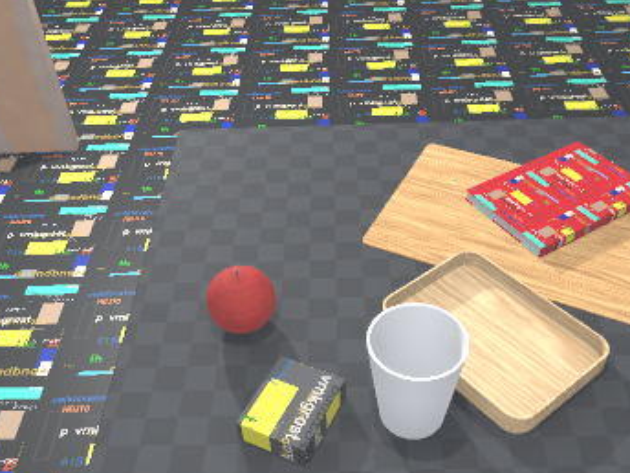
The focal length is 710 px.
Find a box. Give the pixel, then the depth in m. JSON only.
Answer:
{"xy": [292, 409], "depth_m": 0.663}

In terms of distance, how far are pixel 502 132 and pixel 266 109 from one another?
148.9 centimetres

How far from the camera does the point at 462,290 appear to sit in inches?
31.56

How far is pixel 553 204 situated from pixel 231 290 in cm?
42.9

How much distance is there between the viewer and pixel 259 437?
0.652 meters

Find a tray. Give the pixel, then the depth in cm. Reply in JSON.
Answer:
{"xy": [510, 340], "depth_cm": 74.3}

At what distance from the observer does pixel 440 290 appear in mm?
803

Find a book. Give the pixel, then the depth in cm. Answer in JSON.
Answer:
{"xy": [559, 197], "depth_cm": 90.2}

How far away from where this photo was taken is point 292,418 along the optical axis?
25.79 inches

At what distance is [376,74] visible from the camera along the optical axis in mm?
2593

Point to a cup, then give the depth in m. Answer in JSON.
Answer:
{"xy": [416, 352], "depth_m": 0.680}

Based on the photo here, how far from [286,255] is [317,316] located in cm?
10.8

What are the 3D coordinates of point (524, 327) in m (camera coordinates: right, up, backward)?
(0.226, -0.098, -0.756)

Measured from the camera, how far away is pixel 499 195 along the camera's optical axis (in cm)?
91.0

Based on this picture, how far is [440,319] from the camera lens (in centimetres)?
64.6

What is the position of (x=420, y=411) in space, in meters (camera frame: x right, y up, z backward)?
(0.094, -0.156, -0.622)

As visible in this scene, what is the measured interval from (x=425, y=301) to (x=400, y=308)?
151 mm

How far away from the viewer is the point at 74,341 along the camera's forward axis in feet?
5.515

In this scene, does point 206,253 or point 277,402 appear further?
point 206,253
